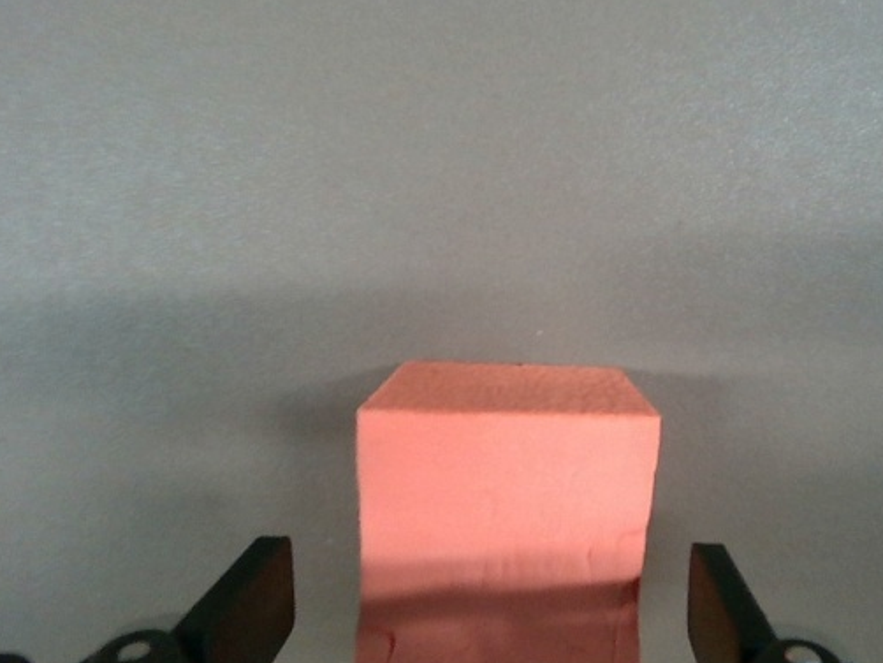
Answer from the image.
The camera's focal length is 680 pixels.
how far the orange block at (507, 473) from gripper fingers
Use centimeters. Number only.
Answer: 4.8
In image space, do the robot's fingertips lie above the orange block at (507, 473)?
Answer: no
